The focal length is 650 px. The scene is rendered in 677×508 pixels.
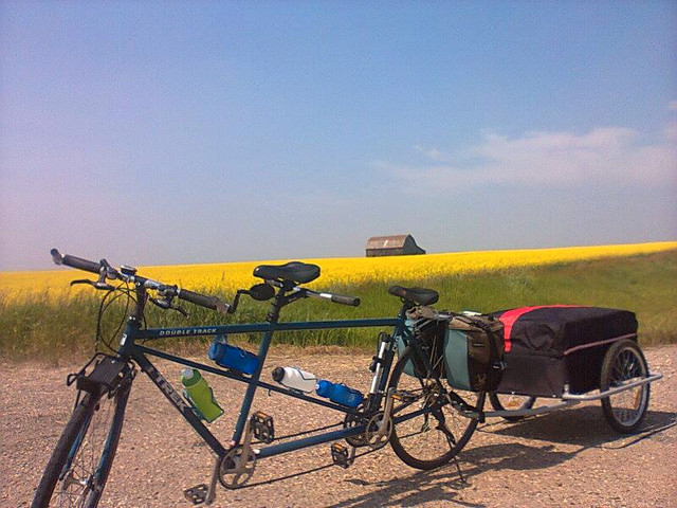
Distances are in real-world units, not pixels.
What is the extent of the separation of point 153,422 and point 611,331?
3.93m

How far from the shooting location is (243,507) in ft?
12.7

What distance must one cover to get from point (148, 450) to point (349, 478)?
1571 mm

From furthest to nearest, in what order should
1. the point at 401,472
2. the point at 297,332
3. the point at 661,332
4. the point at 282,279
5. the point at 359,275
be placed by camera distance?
the point at 359,275 → the point at 661,332 → the point at 297,332 → the point at 401,472 → the point at 282,279

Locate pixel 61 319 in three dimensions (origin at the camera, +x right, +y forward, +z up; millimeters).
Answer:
(-3960, 9312, -931)

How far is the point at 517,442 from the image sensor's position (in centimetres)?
536

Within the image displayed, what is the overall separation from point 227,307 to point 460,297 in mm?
11209

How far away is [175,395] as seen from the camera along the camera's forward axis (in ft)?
11.5

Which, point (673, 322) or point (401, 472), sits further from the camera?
point (673, 322)

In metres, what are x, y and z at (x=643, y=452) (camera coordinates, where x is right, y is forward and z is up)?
(2.32, 4.94, -1.51)

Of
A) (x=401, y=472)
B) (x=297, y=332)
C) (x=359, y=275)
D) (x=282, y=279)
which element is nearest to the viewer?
(x=282, y=279)

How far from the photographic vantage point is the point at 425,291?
477cm

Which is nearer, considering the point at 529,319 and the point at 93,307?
the point at 529,319

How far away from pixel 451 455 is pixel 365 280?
1101 centimetres

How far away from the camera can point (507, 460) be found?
488 centimetres

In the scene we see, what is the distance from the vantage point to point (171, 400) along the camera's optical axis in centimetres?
348

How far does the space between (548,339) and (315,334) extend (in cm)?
520

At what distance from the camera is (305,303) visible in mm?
11195

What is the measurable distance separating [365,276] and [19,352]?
10565 millimetres

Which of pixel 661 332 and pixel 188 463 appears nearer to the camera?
pixel 188 463

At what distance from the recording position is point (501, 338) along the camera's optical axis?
4.96 m

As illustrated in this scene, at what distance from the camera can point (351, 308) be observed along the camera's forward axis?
37.4ft

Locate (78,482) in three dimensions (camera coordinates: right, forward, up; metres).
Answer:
(-1.27, 3.19, -1.12)
